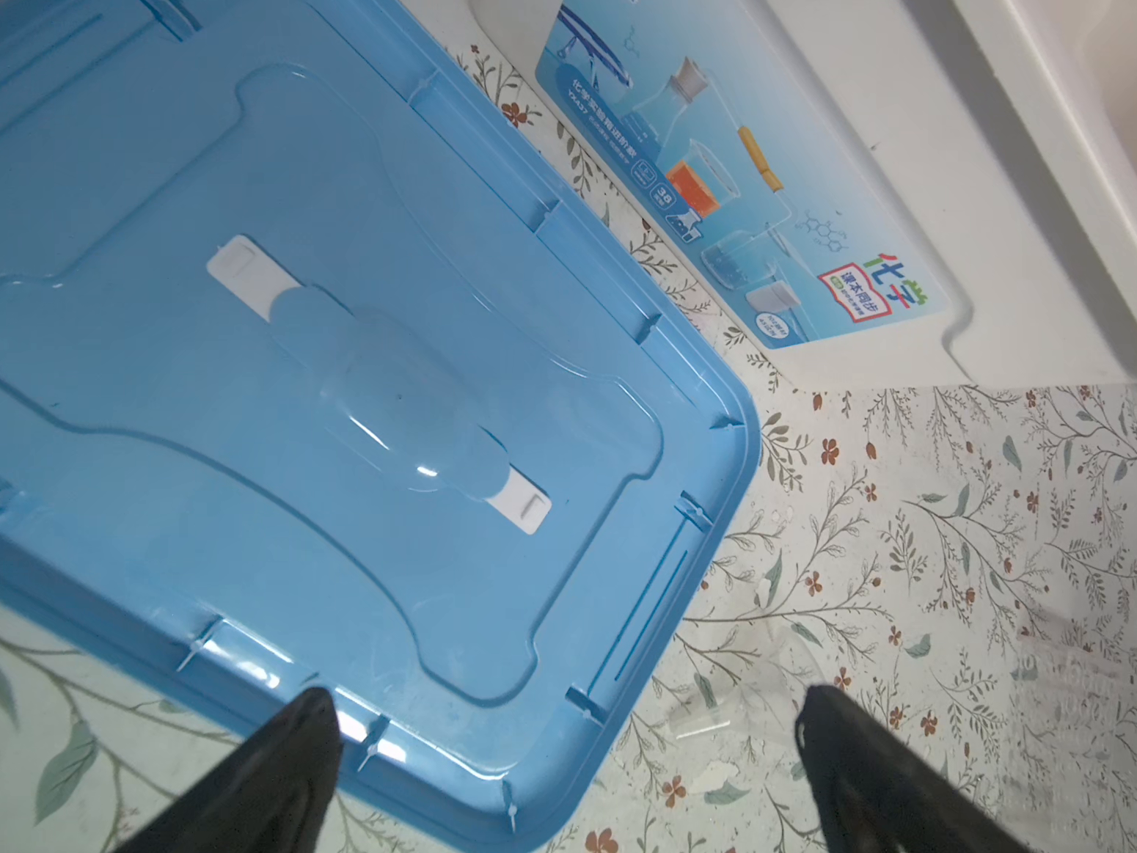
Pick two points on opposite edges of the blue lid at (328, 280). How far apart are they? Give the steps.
Physical span ≈ 25.8 cm
Edges: (123, 668), (447, 56)
Apparent span = sqrt((447 - 123)^2 + (668 - 56)^2) = 692 px
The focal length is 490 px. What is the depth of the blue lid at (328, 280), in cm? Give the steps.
Depth = focal length * physical span / apparent span = 490 * 25.8 / 692 = 18.3 cm
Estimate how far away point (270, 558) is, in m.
0.19
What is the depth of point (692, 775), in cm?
26.7
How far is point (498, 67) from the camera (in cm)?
24.5
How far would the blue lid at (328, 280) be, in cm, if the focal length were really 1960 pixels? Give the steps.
Depth = focal length * physical span / apparent span = 1960 * 25.8 / 692 = 73.1 cm
